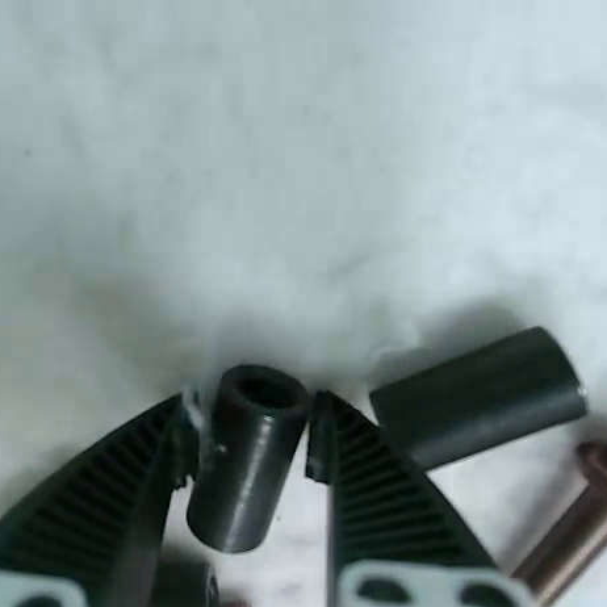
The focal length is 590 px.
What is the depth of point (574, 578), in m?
0.125
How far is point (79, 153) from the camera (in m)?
0.102
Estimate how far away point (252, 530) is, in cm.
12.1
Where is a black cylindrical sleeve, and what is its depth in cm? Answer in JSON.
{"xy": [247, 460], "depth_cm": 11.3}
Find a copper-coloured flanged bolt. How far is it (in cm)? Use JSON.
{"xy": [577, 519], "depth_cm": 12.1}
